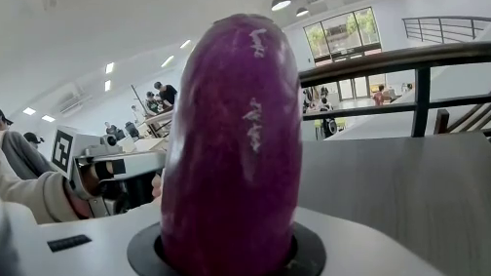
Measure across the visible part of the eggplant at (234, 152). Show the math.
Actual size ≈ 6.0 cm
Endpoints: (169, 146), (301, 160)
Size in the image = √((301 − 169)² + (160 − 146)²) = 133 px
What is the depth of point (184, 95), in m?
0.064
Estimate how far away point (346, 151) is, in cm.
43.6
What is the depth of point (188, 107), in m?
0.061
